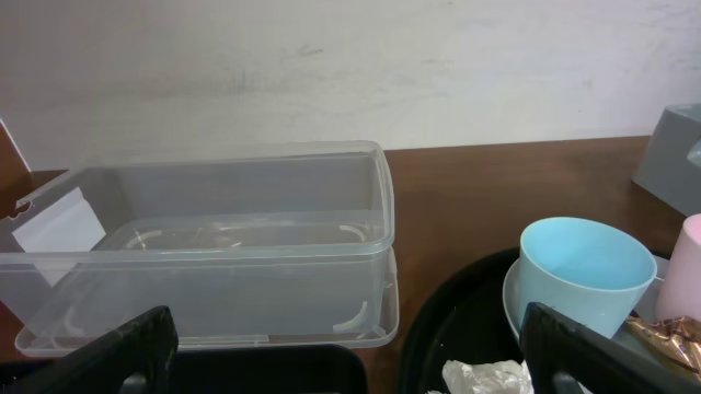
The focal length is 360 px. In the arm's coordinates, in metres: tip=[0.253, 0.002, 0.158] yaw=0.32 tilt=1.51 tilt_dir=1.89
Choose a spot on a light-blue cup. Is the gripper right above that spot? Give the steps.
Light-blue cup: pixel (587, 267)
Spot straight below the gripper: below the image
Error right in the image: about 0.173 m
Error up in the image: about 0.138 m
Image right, in the arm's axes = (cos(yaw), sin(yaw)) = (cos(0.32), sin(0.32)) = (0.949, 0.315)
Image up, in the arm's axes = (-sin(yaw), cos(yaw)) = (-0.315, 0.949)
Move = error right * image right + error up * image up = 0.173 * (0.949, 0.315) + 0.138 * (-0.315, 0.949) = (0.121, 0.185) m
Goal = tip + move = (0.253, 0.002) + (0.121, 0.185) = (0.374, 0.187) m
Length of the move = sqrt(0.121^2 + 0.185^2) = 0.221 m
Lined up (within 0.02 m)? 0.221 >= 0.02, so no
